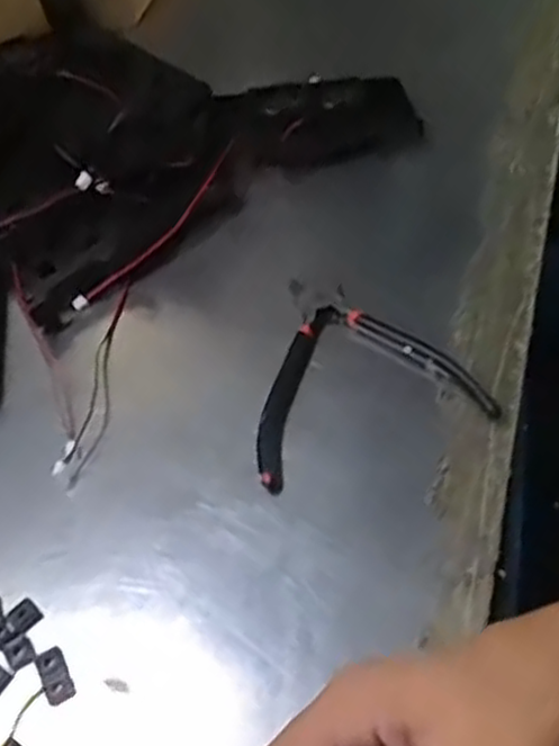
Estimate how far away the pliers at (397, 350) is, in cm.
47.1
